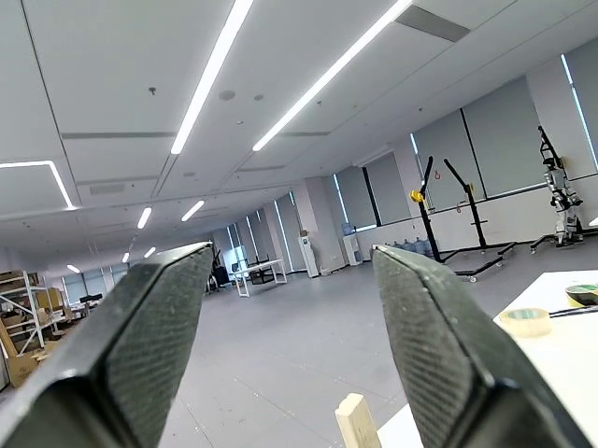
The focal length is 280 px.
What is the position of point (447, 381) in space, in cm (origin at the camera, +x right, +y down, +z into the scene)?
(3.0, 2.9, 5.7)

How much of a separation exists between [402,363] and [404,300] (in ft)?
0.06

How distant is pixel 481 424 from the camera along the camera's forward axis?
5.0cm

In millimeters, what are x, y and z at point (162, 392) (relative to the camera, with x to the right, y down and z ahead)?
(-32, 37, 67)

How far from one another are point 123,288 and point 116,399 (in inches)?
0.88

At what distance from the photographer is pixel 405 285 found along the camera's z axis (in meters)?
0.07

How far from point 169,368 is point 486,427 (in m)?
0.07

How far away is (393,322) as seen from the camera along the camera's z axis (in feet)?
0.27

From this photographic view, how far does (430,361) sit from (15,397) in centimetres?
7.6

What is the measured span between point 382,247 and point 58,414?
86 millimetres

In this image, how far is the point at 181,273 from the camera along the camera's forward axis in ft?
0.25

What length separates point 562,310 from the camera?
31.76 inches

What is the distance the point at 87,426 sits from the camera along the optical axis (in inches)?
1.92

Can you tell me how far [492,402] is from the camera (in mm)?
47

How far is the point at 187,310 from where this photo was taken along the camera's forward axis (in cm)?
8.1

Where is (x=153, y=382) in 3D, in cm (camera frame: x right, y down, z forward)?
(-3.2, 3.2, 6.4)

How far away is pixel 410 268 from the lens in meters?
0.07
